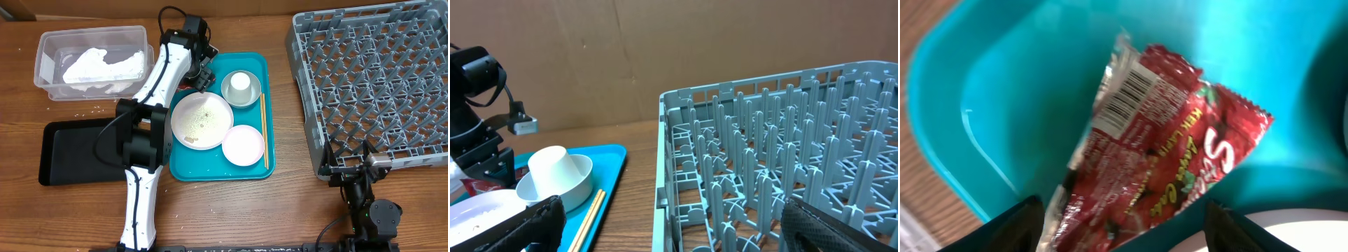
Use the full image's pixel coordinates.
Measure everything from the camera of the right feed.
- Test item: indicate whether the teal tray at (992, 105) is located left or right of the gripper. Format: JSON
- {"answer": "left"}
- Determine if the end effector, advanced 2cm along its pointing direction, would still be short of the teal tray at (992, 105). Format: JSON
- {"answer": true}
